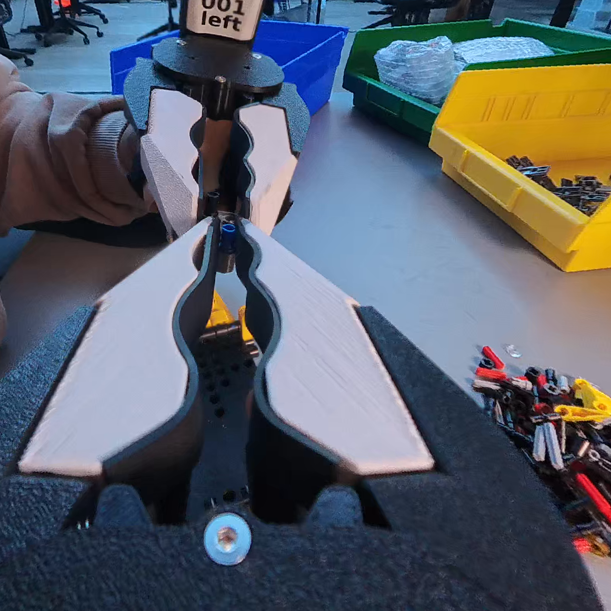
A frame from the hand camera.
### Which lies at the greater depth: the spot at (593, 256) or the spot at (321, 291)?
The spot at (593, 256).

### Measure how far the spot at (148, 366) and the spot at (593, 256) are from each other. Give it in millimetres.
380 mm.

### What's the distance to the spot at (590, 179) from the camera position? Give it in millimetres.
480 mm.

